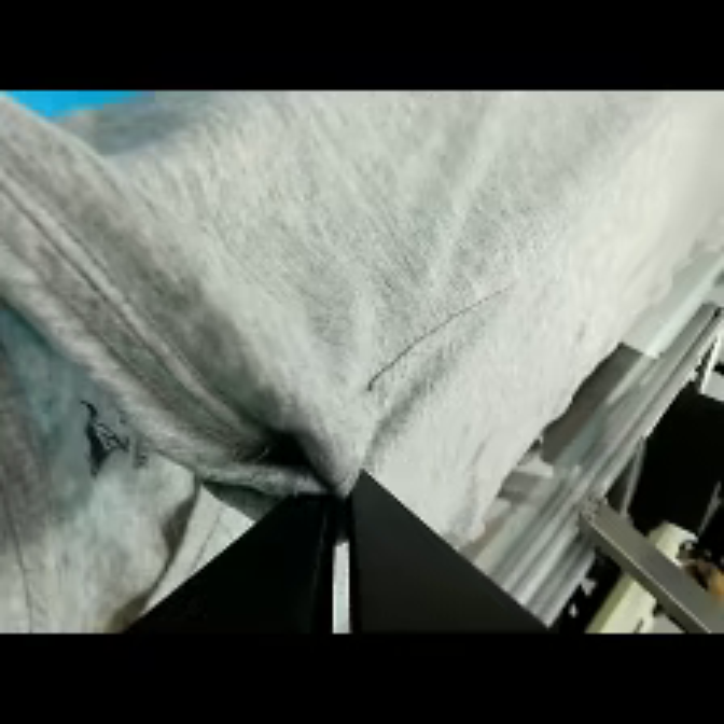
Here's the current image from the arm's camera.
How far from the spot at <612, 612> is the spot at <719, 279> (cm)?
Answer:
roughly 40.2 centimetres
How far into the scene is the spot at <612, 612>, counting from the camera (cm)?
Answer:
roughly 91.6 centimetres
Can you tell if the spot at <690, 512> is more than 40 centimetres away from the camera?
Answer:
yes
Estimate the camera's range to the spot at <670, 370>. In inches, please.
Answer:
roughly 30.9 inches
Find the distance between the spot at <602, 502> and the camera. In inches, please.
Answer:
roughly 26.4 inches
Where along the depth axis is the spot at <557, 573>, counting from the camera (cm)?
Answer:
roughly 75.5 centimetres
